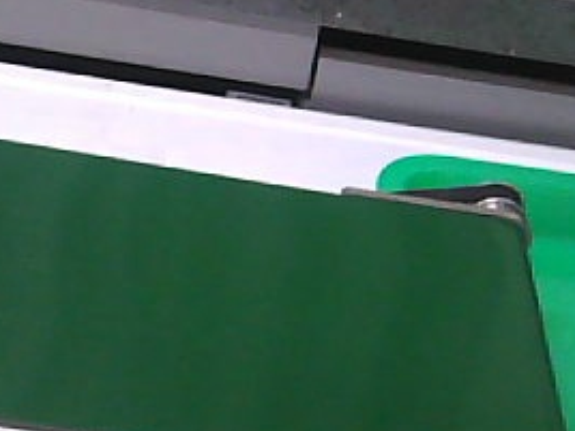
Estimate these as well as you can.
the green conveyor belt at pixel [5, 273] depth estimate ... 36.5 cm
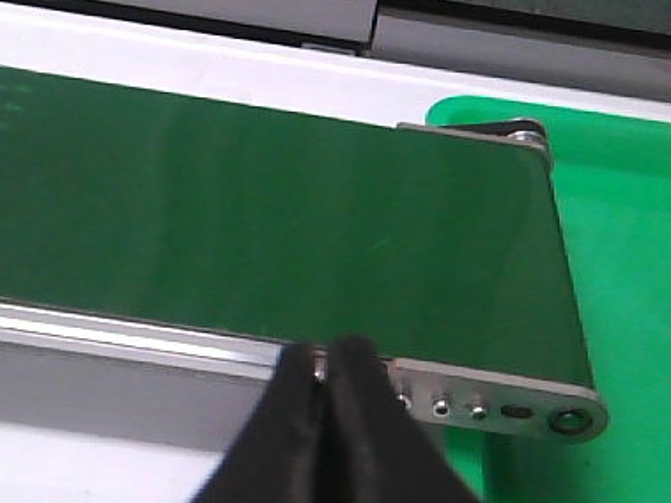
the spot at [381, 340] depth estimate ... 32.9 cm
